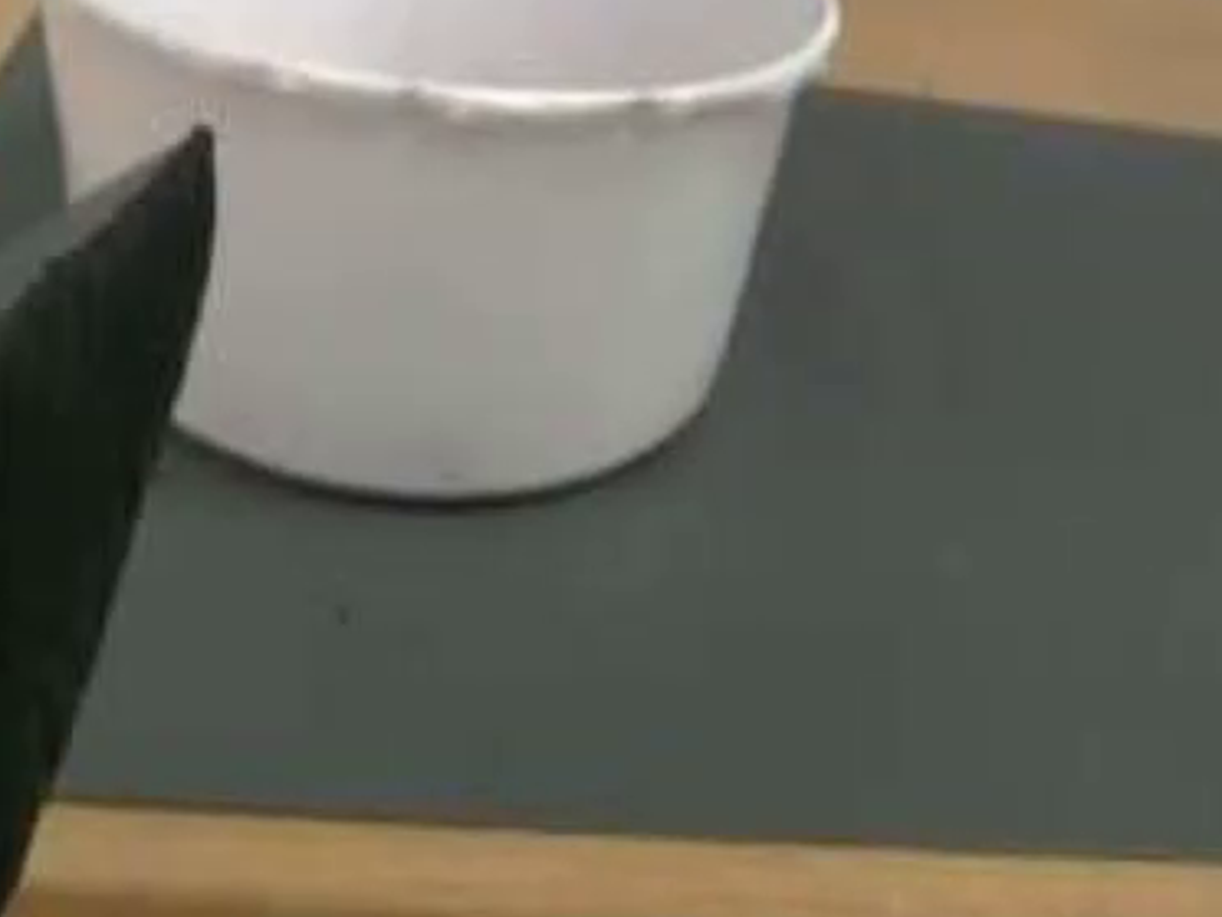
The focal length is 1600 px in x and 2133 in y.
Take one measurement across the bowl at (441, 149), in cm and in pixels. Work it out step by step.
Physical size ≈ 18.2 cm
Edge pixels: (64, 149), (783, 149)
Size in pixels = 783 − 64 = 719 px
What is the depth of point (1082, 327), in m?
0.551
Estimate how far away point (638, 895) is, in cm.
32.0
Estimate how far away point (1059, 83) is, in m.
0.762
